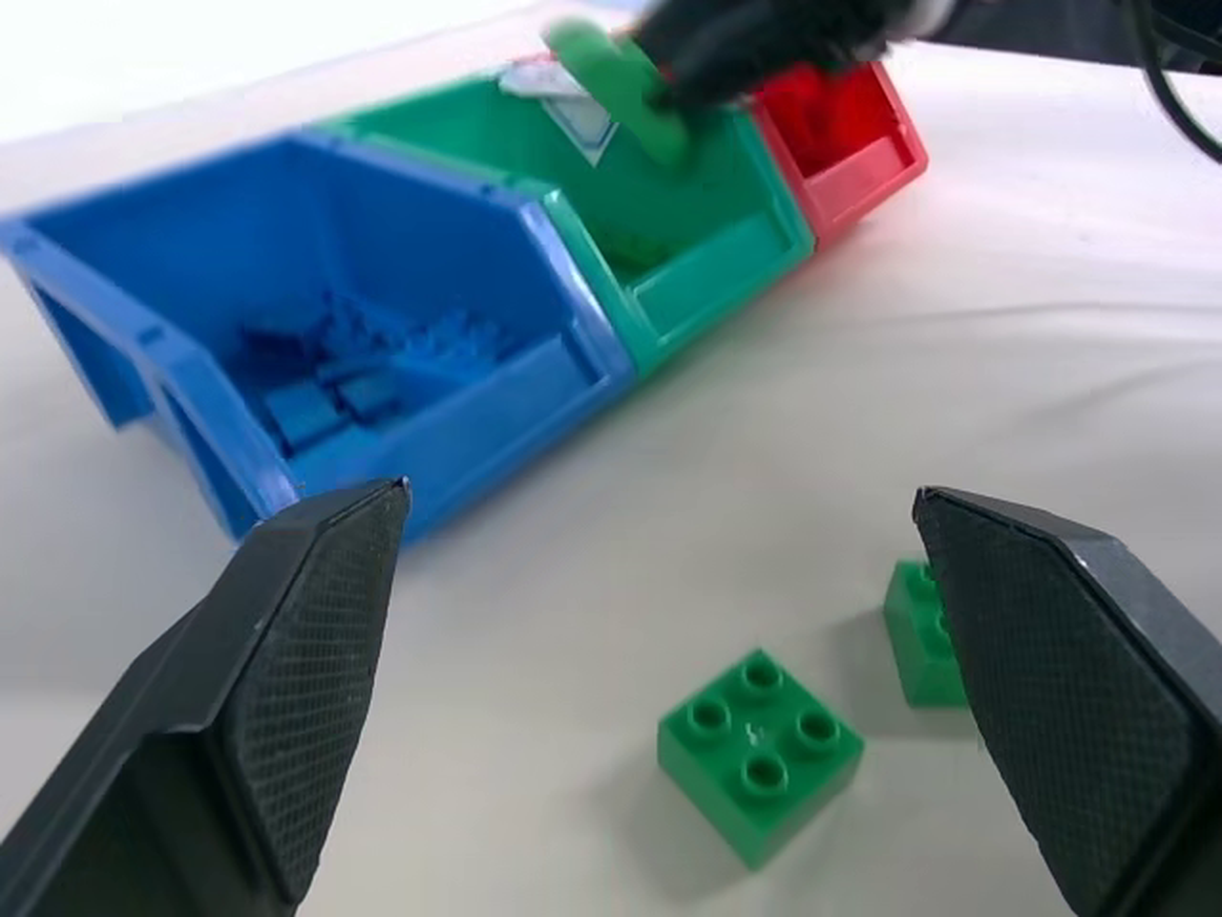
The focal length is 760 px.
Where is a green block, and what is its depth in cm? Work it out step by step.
Pixel: (757, 753)
Endpoints: (700, 694), (815, 813)
Apparent size = √((815 − 700)² + (813 − 694)²) = 165 px
Real size ≈ 3.4 cm
Depth = focal length × real size ÷ apparent size = 760 × 3.4 ÷ 165 = 15.7 cm
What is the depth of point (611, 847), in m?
0.164
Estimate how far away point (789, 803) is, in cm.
15.3
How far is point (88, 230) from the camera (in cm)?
25.0
